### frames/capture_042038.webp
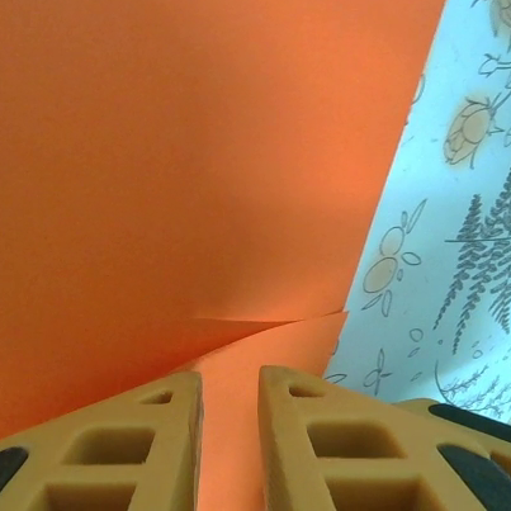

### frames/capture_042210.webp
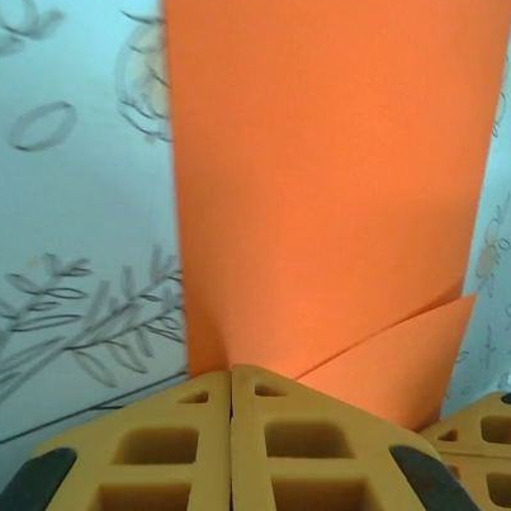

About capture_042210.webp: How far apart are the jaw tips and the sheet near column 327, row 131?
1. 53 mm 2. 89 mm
1
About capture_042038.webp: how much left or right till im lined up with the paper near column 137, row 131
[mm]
left: 14 mm
